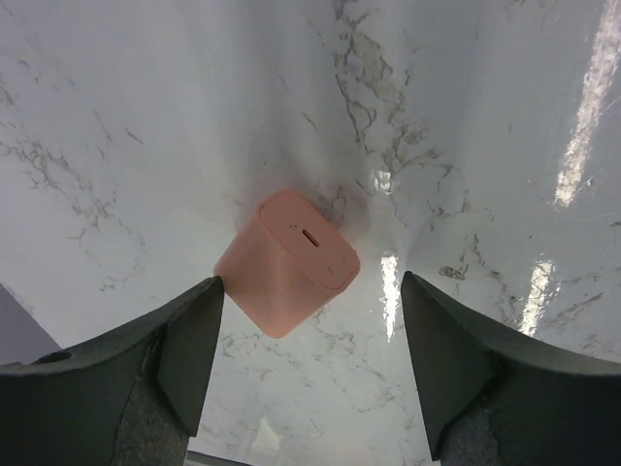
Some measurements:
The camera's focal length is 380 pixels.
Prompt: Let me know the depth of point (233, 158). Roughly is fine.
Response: Close to 0.14 m.

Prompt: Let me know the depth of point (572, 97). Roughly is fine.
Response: Close to 0.10 m.

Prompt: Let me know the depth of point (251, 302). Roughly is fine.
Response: Close to 0.15 m.

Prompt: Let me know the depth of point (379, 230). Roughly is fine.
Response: Close to 0.15 m.

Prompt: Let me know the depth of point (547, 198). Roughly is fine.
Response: Close to 0.12 m.

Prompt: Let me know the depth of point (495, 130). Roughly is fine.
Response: Close to 0.11 m.

